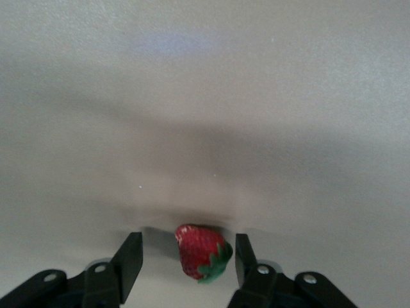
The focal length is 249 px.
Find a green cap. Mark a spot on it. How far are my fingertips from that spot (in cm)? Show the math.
Where the fingertips would meet: pixel (190, 245), depth ≈ 16.4 cm
Green cap: pixel (218, 263), depth ≈ 13.8 cm
Ahead = object depth - fingertip depth = 13.8 - 16.4 = -2.6 cm
Right of the fingertips ≈ 1.7 cm
Down from the fingertips ≈ 0.1 cm
Straight-line distance = √(ahead² + right² + down²) = √((-2.6)² + 1.7² + 0.1²) = 3.1 cm
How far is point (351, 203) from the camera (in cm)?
15.9
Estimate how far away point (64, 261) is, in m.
0.165
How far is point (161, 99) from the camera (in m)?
0.137
